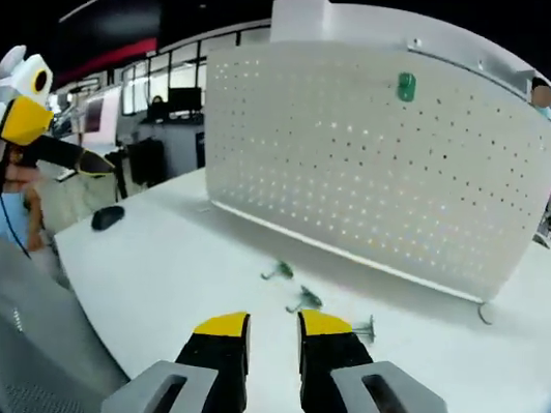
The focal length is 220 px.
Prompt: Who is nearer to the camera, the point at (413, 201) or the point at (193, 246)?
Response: Going with the point at (413, 201).

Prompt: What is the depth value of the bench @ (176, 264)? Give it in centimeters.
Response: Roughly 34.1 cm.

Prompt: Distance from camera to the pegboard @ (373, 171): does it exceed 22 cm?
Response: Yes

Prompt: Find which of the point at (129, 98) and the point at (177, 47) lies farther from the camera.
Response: My answer is the point at (129, 98).

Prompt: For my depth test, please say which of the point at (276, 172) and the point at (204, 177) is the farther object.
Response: Looks like the point at (204, 177).

